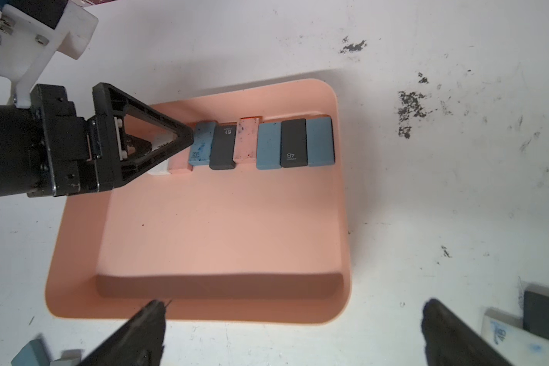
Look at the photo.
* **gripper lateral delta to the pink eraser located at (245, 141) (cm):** 5.1 left
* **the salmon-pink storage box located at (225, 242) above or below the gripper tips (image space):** above
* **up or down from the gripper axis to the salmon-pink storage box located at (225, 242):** down
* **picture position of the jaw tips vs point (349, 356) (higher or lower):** higher
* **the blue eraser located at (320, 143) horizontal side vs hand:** right
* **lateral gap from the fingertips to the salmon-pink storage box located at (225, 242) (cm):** 6.8 left
